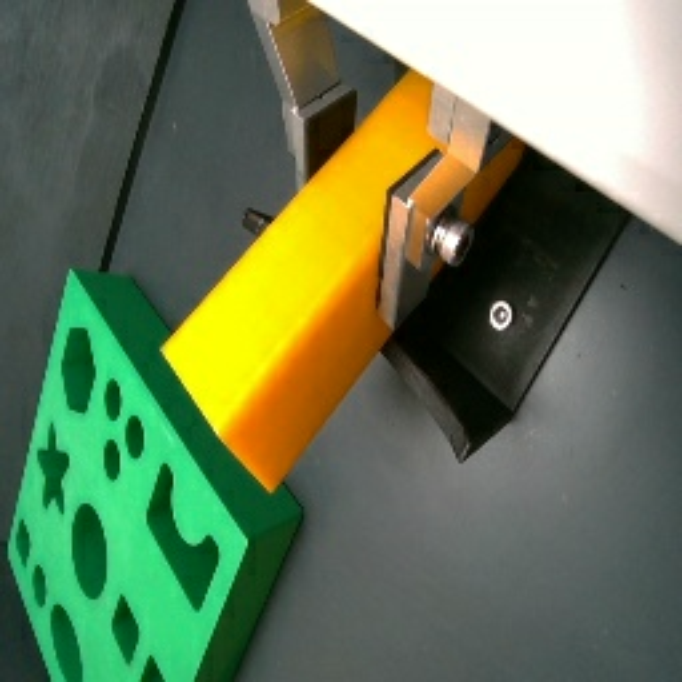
- Is the spot at pixel <576, 283> farther from the camera than the spot at pixel <454, 638>, or is it the other way around?
- The spot at pixel <454, 638>
- Distance from camera: which is greater, the spot at pixel <448, 544> or the spot at pixel <62, 486>?
- The spot at pixel <62, 486>
- Give me the depth of the spot at pixel <110, 558>. In inches, please. Write numbers in words.
- Eleven inches
- Please estimate how far the spot at pixel <576, 283> lies from the spot at pixel <110, 558>. In inches, please. Write numbers in words.
- Twelve inches
- Given the spot at pixel <592, 584> and the spot at pixel <198, 470>, return the one closer to the camera.
- The spot at pixel <592, 584>
- how far apart the spot at pixel <592, 584> and the spot at pixel <198, 470>
In inches, please. Write numbers in words.
- Eight inches
